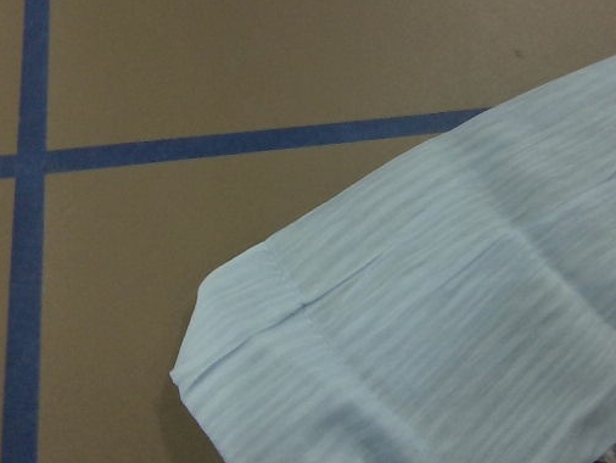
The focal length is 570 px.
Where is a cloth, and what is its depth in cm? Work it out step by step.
Position in the image: (443, 341)
Opposite edges: (418, 147), (605, 450)
Size in the image = sqrt((605 - 418)^2 + (450 - 147)^2) = 356 px
Actual size: about 12.2 cm
Depth = focal length * actual size / size in the image = 570 * 12.2 / 356 = 19.5 cm
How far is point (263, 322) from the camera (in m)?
0.182
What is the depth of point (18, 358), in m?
0.175
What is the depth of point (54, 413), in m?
0.170
